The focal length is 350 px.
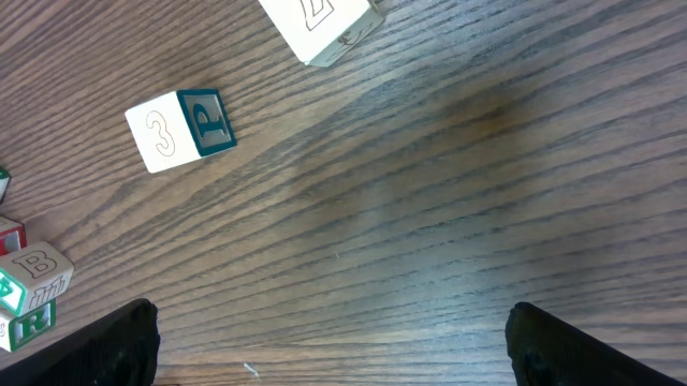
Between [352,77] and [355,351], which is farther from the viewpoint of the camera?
[355,351]

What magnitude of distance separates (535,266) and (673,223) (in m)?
0.050

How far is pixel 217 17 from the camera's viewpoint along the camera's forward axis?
155 mm

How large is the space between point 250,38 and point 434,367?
0.184m

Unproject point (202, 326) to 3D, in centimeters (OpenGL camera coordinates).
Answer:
(-8.7, -8.5, -21.9)

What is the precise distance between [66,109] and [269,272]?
15.0 centimetres

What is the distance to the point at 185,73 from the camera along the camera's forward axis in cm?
16.8

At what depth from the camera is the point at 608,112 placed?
12.5cm

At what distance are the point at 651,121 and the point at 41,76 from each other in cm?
29.1

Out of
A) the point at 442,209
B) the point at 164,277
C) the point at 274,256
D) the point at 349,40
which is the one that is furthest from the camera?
the point at 164,277

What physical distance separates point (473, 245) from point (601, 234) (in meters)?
0.048

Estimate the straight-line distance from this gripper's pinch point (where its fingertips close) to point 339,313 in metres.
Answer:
0.096

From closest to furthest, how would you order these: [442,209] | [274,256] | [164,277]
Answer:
1. [442,209]
2. [274,256]
3. [164,277]

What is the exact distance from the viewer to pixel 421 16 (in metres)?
0.132

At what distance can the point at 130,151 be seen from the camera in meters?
0.193

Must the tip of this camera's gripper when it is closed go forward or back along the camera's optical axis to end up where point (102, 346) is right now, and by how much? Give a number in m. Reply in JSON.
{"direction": "back", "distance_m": 0.021}

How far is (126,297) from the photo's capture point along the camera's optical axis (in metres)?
0.232

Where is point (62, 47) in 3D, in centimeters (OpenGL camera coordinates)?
(-14.9, 7.7, -18.5)

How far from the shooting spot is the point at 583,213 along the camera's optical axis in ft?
0.450

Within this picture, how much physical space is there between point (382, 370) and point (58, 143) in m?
0.231

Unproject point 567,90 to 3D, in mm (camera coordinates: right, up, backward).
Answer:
(83, 37, -126)

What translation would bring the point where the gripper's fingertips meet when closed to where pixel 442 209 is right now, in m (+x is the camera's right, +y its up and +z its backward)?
(0.045, 0.027, -0.058)

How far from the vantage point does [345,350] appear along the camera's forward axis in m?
0.192

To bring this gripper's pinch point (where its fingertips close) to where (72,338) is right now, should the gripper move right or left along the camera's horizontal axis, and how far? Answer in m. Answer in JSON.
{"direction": "left", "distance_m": 0.054}

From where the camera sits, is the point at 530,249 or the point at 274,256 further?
the point at 274,256

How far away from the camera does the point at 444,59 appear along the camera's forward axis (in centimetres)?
13.4
